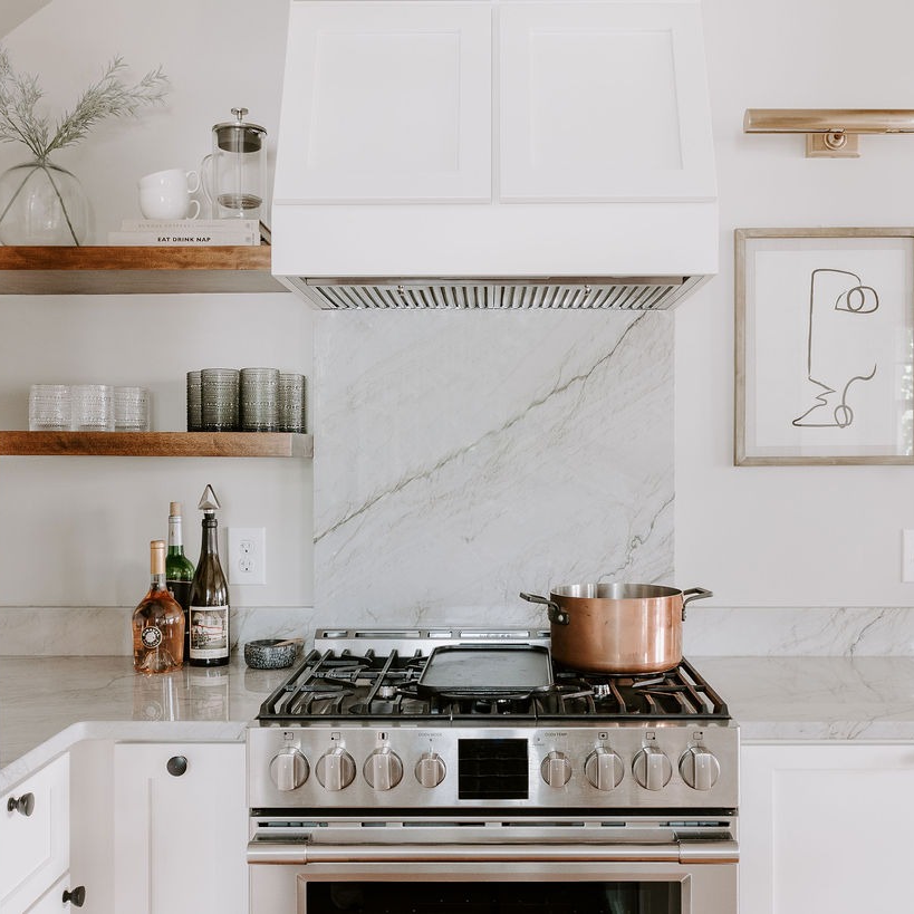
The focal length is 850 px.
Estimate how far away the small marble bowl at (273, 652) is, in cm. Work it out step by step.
Endpoints: (243, 653), (300, 653)
True size ≈ 12.5 cm
Size in the image = 300 - 243 = 57 px
Distance = focal length × true size / size in the image = 850 × 12.5 / 57 = 186.4 cm
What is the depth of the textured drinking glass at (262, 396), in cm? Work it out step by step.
Endpoints: (259, 367), (259, 432)
True size ≈ 14.4 cm
Size in the image = 432 - 367 = 65 px
Distance = focal length × true size / size in the image = 850 × 14.4 / 65 = 188.3 cm
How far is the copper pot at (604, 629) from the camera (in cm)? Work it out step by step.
Endpoints: (519, 597), (711, 597)
True size ≈ 37.4 cm
Size in the image = 711 - 519 = 192 px
Distance = focal length × true size / size in the image = 850 × 37.4 / 192 = 165.6 cm
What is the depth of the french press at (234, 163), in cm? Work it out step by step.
Endpoints: (235, 108), (233, 216)
True size ≈ 24.3 cm
Size in the image = √((235 - 233)² + (216 - 108)²) = 108 px
Distance = focal length × true size / size in the image = 850 × 24.3 / 108 = 191.2 cm
